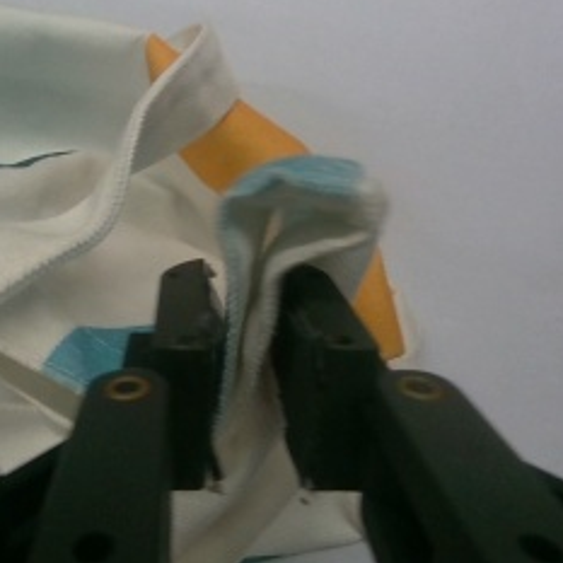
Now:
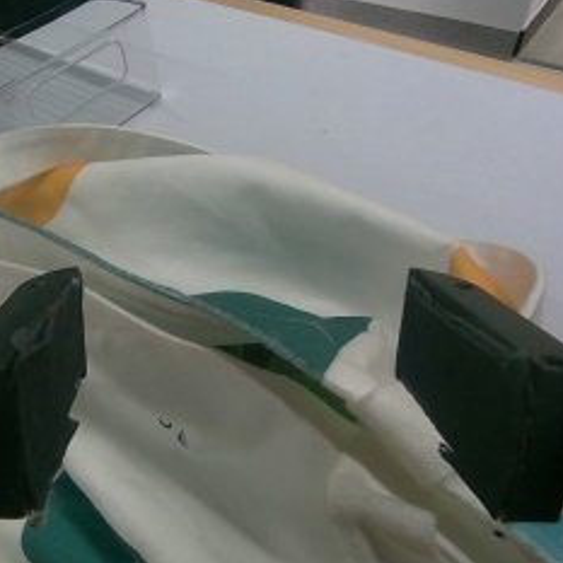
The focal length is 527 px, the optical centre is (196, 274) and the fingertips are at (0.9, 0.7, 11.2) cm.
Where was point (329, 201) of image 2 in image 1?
[9, 25]
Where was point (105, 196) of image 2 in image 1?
out of view
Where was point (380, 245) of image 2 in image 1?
[76, 60]
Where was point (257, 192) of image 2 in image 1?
out of view
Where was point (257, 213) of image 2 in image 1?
out of view
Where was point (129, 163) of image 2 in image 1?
out of view
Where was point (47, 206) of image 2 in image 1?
out of view
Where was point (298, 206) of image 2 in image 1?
out of view
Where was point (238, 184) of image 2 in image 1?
out of view
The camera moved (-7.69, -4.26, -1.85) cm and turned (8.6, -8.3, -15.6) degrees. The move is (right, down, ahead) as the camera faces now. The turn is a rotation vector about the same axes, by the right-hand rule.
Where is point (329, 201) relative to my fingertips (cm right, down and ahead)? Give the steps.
Match in image 1: (9, 25)
Lens distortion: small
Corrected for the turn = (9, 25) rotated by (-8.6, 8.3, 15.6) degrees = (155, 94)
Shift in x = 155 − 329 = -174 px
Pixels from centre = 155 − 196 = -41 px
Depth = (focal length × move right − pixels from centre × move ahead) / shift = (527 × (-7.69) − (-41) × (-1.85)) / (-174) = (-4052.63 − 75.85) / (-174) = -4128.48 / (-174) = 23.7 cm
Right of the camera = (x − centre x) × depth / focal length = (329 − 196) × 23.7 / 527 = 6.0 cm
Down from the camera = (y − centre y) × depth / focal length = (201 − 274) × 23.7 / 527 = -3.3 cm
From the fingertips = (right, down, depth) − fingertips = (6.0, -3.3, 23.7) − (0.9, 0.7, 11.2) = (5.1, -4.0, 12.5) cm
Between the fingers? no
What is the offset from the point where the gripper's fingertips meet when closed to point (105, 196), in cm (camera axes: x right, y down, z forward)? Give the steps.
Match in image 1: out of view, so can't triangulate
Depth by eye ≈ 27.4 cm
Right of the camera = (x − centre x) × depth / focal length = (105 − 196) × 27.4 / 527 = -4.7 cm
Down from the camera = (y − centre y) × depth / focal length = (196 − 274) × 27.4 / 527 = -4.1 cm
From the fingertips = (right, down, depth) − fingertips = (-4.7, -4.1, 27.4) − (0.9, 0.7, 11.2) = (-5.6, -4.8, 16.2) cm
Between the fingers? no
